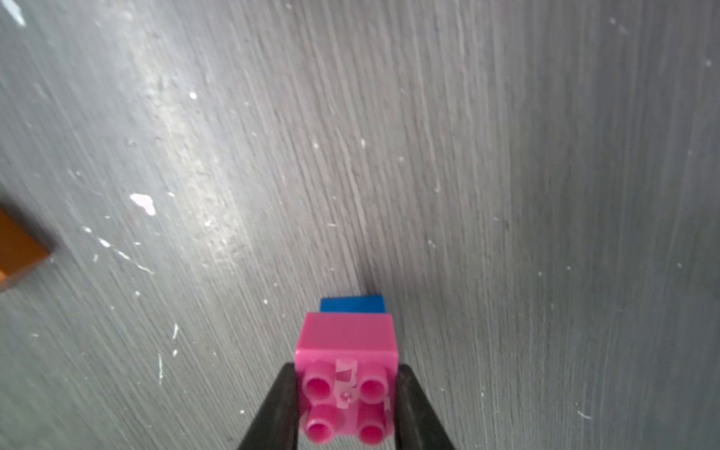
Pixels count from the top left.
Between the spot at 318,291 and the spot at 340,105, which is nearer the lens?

The spot at 340,105 is closer.

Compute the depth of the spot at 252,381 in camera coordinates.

Estimated at 15.8 centimeters.

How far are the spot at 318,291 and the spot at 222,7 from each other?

Just about 11.5 centimeters.

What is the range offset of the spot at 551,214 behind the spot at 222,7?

The spot at 551,214 sits 3.3 centimeters further back.

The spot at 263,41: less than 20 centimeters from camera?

Yes.

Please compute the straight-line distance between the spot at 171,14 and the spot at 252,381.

roughly 16.2 centimeters

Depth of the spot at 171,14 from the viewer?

It's roughly 9.8 centimeters from the lens.

